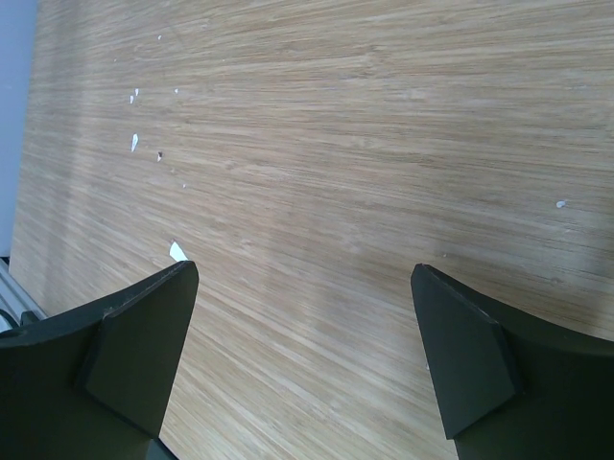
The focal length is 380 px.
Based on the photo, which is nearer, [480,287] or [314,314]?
[480,287]

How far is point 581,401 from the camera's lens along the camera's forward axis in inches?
2.29

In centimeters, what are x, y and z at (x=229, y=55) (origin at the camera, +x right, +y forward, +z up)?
(-5.3, 25.2, 11.8)

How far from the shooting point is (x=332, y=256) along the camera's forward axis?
0.192 meters

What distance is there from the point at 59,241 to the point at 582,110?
49.7 centimetres

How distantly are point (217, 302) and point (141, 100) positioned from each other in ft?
0.652

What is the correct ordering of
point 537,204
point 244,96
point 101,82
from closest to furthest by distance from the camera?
1. point 537,204
2. point 244,96
3. point 101,82

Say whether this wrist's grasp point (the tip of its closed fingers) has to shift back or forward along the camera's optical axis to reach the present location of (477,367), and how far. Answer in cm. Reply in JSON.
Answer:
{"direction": "back", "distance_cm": 5.6}

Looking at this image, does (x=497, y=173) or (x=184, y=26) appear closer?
(x=497, y=173)

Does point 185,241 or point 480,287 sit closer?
point 480,287

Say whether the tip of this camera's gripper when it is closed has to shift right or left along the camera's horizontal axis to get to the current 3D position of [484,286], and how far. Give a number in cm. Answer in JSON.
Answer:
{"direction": "right", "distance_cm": 7.2}

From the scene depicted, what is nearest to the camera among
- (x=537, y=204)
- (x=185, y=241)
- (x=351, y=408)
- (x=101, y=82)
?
(x=537, y=204)

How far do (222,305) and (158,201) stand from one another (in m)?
0.111

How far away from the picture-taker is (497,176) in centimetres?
14.5

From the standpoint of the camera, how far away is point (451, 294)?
0.110 m

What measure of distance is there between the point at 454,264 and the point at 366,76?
10.0 centimetres

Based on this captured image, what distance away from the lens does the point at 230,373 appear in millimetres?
238

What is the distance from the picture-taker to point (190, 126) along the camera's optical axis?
0.910 feet

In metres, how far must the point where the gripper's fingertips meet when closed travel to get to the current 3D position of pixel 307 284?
0.054

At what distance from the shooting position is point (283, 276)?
0.213 metres

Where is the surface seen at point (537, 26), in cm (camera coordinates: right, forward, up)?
(8.5, 13.8, 7.6)

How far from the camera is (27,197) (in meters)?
0.523

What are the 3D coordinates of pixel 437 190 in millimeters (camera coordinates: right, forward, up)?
(55, 160, 17)

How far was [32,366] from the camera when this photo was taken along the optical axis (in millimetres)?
62

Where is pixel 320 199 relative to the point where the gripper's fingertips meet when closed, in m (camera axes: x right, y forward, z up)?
(0.009, 0.049, 0.034)

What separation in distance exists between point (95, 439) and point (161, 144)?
25.8 centimetres

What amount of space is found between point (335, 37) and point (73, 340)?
185 mm
